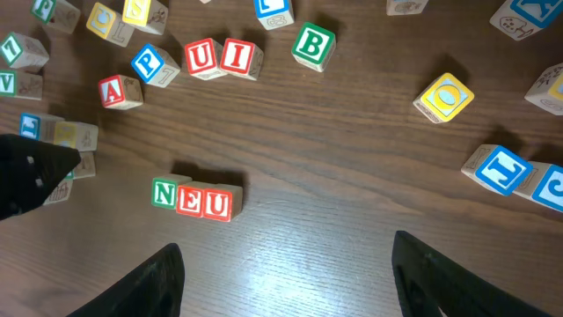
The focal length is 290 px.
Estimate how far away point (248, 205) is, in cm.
30.7
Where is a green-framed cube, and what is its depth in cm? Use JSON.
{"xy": [167, 183], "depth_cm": 29.5}
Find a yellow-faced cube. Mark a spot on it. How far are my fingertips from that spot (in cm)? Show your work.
Where the fingertips would meet: at (278, 262), depth ≈ 9.5 cm
Yellow-faced cube: at (446, 97), depth ≈ 22.8 cm
Ahead = object depth - fingertip depth = 22.8 - 9.5 = 13.3 cm
Right of the fingertips ≈ 13.5 cm
Down from the fingertips ≈ -8.3 cm
Total distance = √(ahead² + right² + down²) = √(13.3² + 13.5² + (-8.3)²) = 20.7 cm
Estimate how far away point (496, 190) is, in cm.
22.5
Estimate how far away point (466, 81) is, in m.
0.250
